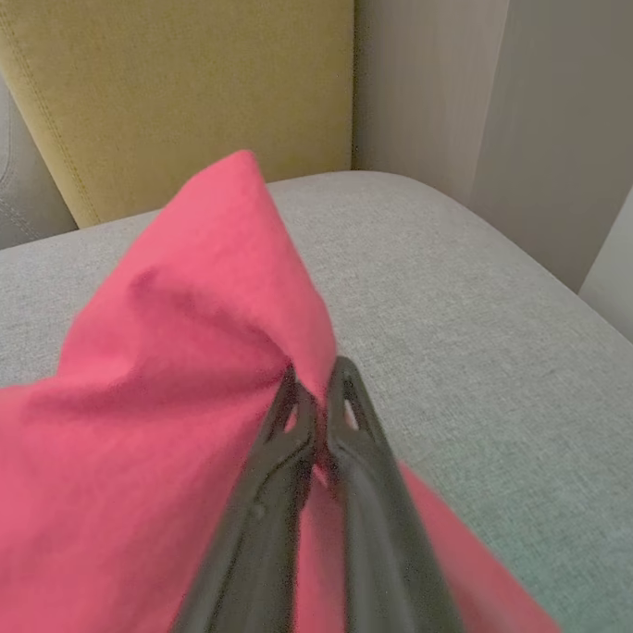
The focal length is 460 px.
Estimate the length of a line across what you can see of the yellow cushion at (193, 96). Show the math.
Real size: about 29.5 cm
Edge pixels: (14, 96), (351, 96)
Size in the image = 351 - 14 = 337 px
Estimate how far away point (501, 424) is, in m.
0.201
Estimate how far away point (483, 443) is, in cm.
19.4
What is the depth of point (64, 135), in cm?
38.5
